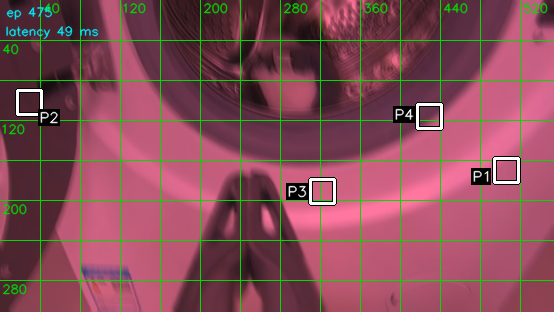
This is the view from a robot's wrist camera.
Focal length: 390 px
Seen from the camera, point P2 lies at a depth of 288mm.
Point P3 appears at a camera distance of 460mm.
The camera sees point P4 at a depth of 406mm.
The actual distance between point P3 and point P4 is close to 142mm.
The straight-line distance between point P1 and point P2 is 459mm.
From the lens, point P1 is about 423mm away.
